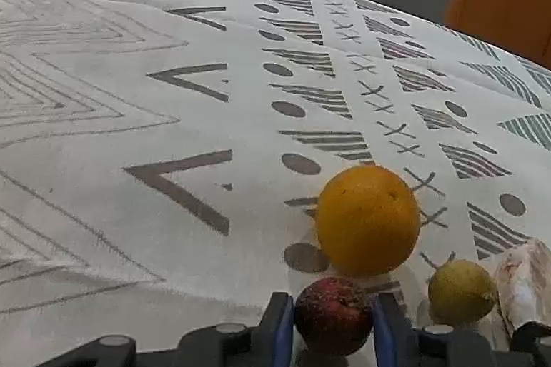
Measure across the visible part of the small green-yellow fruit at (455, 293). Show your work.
Real size ≈ 2.7 cm
Endpoints: (427, 293), (497, 293)
Size in pixels = 497 - 427 = 70 px
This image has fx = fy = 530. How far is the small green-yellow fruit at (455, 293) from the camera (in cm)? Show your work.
Depth = focal length × real size / size in pixels = 530 × 2.7 / 70 = 20.4 cm
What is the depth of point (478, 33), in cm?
66.1
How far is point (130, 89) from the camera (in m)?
0.235
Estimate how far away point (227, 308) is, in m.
0.170
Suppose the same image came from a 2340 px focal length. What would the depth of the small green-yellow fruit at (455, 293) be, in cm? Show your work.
Depth = focal length × real size / size in pixels = 2340 × 2.7 / 70 = 90.3 cm
